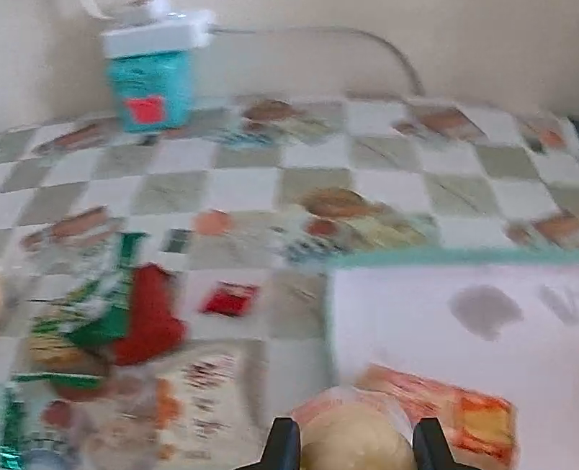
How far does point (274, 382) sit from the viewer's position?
26.6 cm

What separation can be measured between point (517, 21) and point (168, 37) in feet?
1.277

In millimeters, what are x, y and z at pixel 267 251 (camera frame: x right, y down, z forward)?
(-17, 13, 343)

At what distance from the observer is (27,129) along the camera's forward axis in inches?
20.74

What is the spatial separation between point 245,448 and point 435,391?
10.9cm

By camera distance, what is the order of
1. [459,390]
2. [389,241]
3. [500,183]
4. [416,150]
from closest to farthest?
[459,390]
[389,241]
[500,183]
[416,150]

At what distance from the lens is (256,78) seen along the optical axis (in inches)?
20.26

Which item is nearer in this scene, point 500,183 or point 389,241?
point 389,241

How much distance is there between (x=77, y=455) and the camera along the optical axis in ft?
0.767

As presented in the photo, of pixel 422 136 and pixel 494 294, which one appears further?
pixel 422 136

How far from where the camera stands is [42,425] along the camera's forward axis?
0.247 metres

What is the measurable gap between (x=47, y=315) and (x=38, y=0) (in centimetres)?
39.8

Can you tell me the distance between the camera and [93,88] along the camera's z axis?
1.687ft

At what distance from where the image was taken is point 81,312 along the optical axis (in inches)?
10.07

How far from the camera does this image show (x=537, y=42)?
0.453m

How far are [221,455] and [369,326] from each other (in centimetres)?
13.0

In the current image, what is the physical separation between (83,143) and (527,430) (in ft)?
1.724

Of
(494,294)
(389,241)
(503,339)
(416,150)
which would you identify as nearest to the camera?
(503,339)

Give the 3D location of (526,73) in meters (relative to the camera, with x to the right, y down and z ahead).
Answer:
(0.290, -0.222, 0.484)

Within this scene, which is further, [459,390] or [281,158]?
[281,158]

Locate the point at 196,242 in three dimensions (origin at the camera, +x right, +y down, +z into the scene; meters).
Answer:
(-0.075, 0.004, 0.354)

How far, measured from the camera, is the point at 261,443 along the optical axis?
0.237m

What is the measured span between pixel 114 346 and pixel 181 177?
7.70 inches
